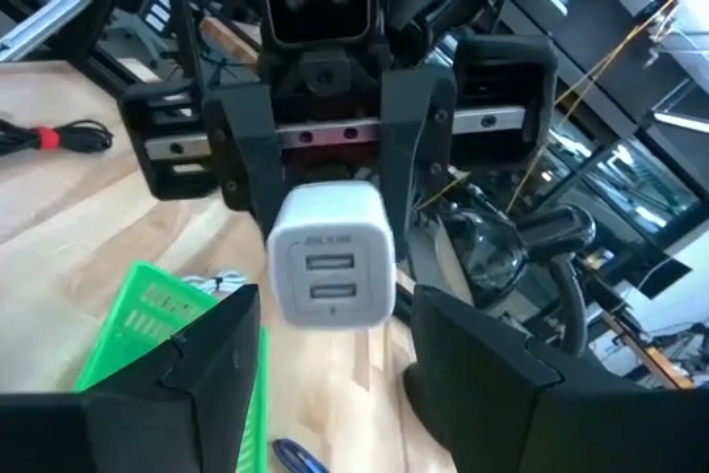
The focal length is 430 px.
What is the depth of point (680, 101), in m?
3.607
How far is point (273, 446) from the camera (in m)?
0.324
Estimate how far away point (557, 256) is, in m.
0.461
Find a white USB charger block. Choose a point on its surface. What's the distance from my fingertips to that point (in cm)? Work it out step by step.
Where the fingertips would meet: at (345, 306), depth: about 10.9 cm
White USB charger block: at (330, 241), depth: about 10.3 cm
Ahead = object depth - fingertip depth = 10.3 - 10.9 = -0.6 cm
Right of the fingertips: about -0.4 cm
Down from the fingertips: about -1.7 cm
Straight-line distance = sqrt(ahead^2 + right^2 + down^2) = sqrt((-0.6)^2 + (-0.4)^2 + (-1.7)^2) = 1.8 cm
